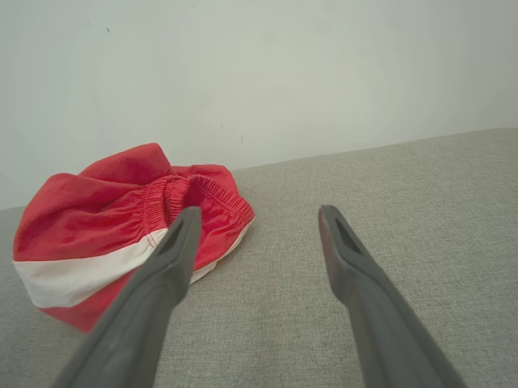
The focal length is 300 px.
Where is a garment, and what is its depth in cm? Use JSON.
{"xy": [114, 221], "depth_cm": 24.0}
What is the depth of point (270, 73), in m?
0.541
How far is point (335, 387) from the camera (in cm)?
16.5
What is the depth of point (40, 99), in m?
0.589
